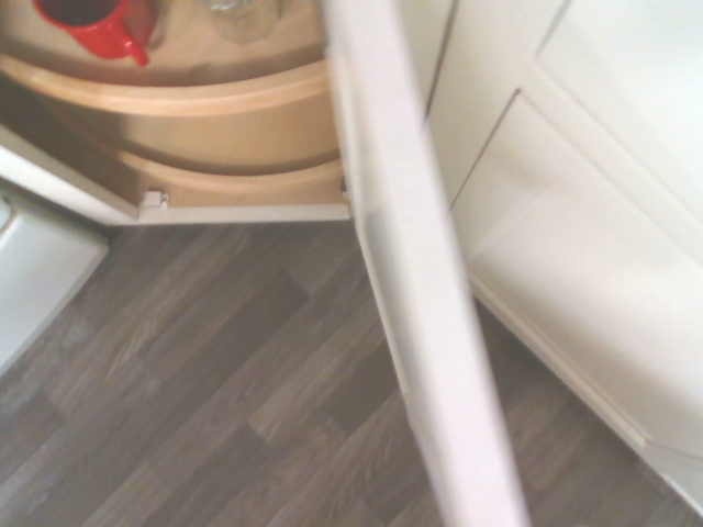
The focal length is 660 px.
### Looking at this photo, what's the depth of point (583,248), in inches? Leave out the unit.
20.1

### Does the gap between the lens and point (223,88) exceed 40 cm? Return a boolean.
true

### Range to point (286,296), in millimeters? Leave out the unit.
1041

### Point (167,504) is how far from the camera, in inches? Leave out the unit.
39.8

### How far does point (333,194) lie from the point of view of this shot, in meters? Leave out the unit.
0.946

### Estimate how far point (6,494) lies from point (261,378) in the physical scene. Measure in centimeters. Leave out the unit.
42.7

